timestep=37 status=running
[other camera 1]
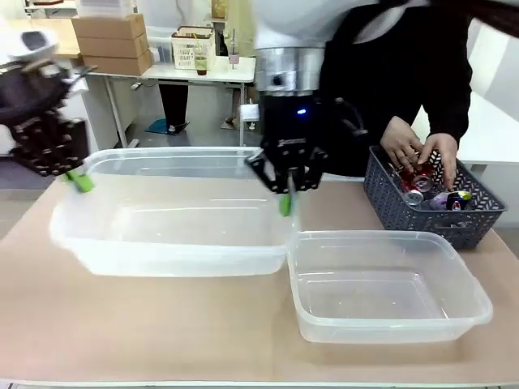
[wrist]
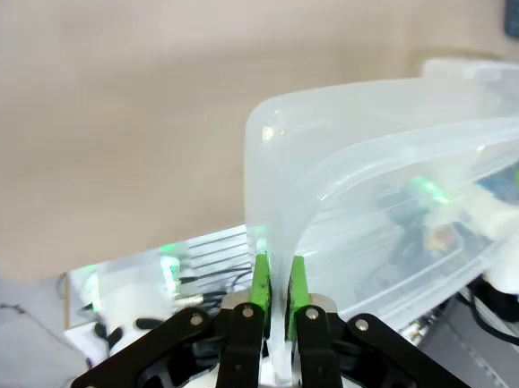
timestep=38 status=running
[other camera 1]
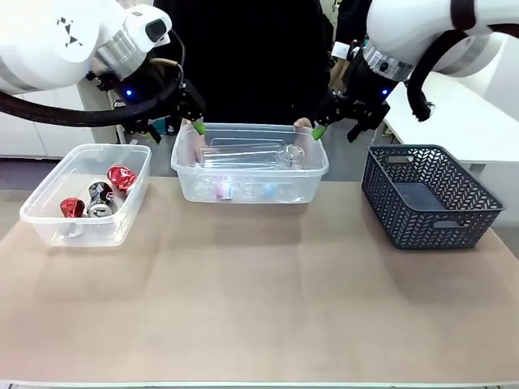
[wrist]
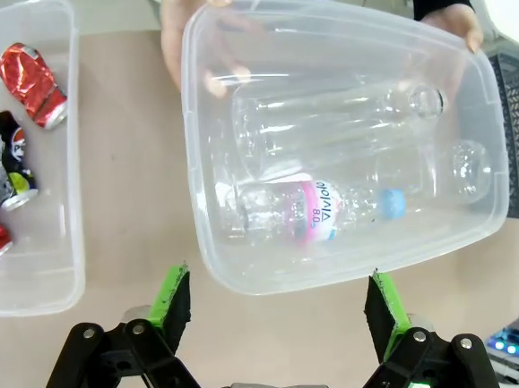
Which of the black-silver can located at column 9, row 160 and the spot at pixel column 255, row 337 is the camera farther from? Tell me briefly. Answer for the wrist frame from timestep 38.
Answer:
The spot at pixel column 255, row 337.
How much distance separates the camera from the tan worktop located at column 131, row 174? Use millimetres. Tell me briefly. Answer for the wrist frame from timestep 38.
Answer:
Somewhere near 378 millimetres.
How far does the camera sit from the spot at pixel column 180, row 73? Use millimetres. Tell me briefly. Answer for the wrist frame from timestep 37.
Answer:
The spot at pixel column 180, row 73 sits about 321 millimetres away.
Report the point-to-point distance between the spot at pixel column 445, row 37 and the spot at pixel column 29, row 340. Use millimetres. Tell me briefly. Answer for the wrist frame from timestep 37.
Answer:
Approximately 2284 millimetres.
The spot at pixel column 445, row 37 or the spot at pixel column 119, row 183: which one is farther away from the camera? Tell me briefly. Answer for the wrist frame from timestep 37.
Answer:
The spot at pixel column 445, row 37 is farther.
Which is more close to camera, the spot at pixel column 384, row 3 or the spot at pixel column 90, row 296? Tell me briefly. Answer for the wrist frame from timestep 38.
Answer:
That would be the spot at pixel column 90, row 296.
